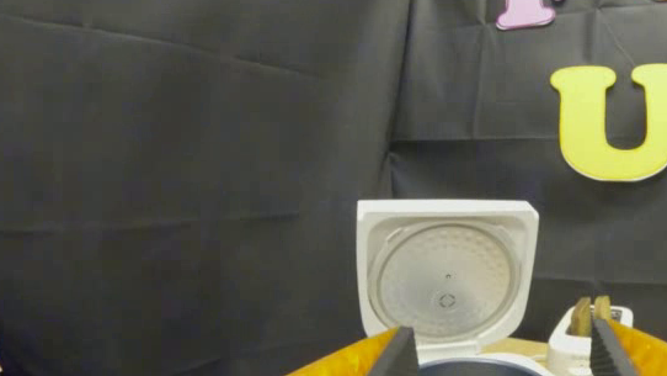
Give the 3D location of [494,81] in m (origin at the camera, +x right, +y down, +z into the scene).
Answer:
(0.454, -0.354, 1.034)

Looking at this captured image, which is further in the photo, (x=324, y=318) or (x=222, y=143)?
(x=324, y=318)

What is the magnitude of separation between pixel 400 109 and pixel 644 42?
0.817 m

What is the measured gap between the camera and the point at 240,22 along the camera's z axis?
3.035 feet

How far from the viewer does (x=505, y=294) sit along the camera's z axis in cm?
53.4

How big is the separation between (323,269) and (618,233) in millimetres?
804

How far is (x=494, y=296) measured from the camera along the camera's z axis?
53.8 cm

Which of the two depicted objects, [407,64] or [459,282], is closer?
[459,282]

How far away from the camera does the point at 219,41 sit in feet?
2.931

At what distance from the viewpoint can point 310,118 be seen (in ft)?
3.625

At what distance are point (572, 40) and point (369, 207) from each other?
32.66 inches

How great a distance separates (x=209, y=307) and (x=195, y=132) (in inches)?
17.91

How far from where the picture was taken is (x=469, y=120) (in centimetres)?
108.2

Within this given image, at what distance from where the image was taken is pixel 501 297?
0.537 metres

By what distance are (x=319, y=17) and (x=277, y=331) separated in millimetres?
1010

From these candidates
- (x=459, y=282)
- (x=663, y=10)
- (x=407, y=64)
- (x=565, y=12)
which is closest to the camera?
(x=459, y=282)

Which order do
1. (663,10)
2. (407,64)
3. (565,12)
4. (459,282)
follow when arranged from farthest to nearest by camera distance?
1. (407,64)
2. (565,12)
3. (663,10)
4. (459,282)

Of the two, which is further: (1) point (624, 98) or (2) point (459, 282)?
(1) point (624, 98)

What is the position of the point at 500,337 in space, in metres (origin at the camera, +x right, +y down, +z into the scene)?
(0.242, 0.278, 0.548)

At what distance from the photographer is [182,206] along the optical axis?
0.869 m

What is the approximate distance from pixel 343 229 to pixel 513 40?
82.3cm

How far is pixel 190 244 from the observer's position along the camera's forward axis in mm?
881

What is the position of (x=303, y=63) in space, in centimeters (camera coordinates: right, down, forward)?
(-10.5, -38.7, 107.6)
